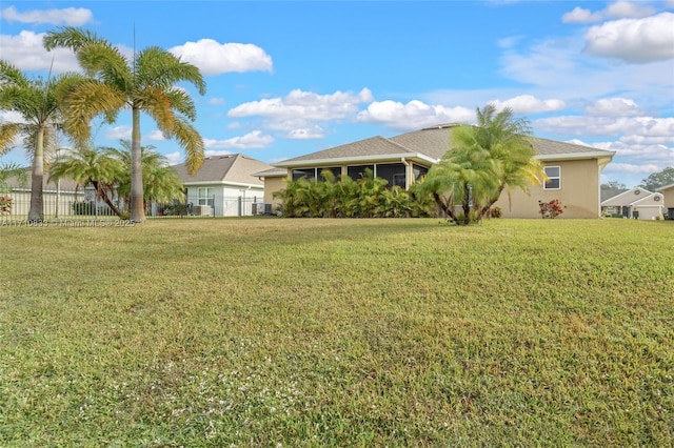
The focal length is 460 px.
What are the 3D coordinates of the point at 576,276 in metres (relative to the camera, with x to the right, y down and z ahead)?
(2.87, 0.63, 5.50)

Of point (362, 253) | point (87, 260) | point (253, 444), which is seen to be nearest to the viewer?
point (253, 444)

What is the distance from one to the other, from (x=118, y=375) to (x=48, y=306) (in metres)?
2.54

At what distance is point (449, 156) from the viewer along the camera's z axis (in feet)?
38.4

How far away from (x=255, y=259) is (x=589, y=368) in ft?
16.9

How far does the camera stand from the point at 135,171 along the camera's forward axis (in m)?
15.6

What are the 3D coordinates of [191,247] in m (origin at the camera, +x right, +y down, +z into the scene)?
(-2.90, 0.47, 9.12)

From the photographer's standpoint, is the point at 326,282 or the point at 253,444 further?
the point at 326,282

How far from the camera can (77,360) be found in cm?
450

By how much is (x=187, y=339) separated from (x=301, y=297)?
1413mm

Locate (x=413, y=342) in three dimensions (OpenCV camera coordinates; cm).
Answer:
(71, 109, 423)

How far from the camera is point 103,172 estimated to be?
18.2 m

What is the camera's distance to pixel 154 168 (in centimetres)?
2012

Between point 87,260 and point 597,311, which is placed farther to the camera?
point 87,260

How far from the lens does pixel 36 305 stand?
6.07m

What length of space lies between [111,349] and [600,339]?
15.3 feet

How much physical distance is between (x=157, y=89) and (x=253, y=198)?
17681mm

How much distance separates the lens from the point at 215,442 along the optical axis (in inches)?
129

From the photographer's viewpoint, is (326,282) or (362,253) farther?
(362,253)

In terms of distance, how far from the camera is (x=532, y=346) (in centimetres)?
404

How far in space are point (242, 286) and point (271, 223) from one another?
857 centimetres

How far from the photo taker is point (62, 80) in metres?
15.6

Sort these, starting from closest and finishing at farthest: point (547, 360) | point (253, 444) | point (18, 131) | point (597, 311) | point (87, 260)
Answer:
point (253, 444), point (547, 360), point (597, 311), point (87, 260), point (18, 131)
